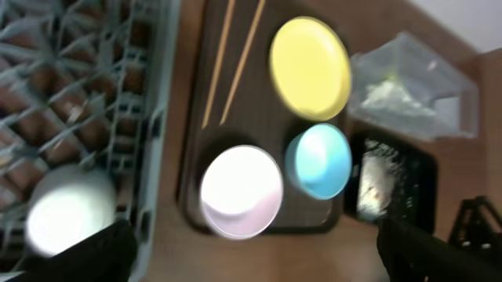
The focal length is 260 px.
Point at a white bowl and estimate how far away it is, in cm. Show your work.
Pixel: (241, 186)
Edges: (241, 146), (241, 239)
Size in pixels = 239 - 146 = 93 px
True size ~ 12.2 cm
Depth = focal length * true size / size in pixels = 260 * 12.2 / 93 = 34.1 cm
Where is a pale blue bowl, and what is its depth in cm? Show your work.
Pixel: (318, 153)
Edges: (318, 124), (318, 199)
Size in pixels = 199 - 124 = 75 px
True size ~ 12.3 cm
Depth = focal length * true size / size in pixels = 260 * 12.3 / 75 = 42.6 cm
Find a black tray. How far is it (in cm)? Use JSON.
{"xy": [262, 124], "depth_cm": 41.2}
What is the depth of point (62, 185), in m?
0.204
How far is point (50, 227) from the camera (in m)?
0.192
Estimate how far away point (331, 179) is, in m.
0.444
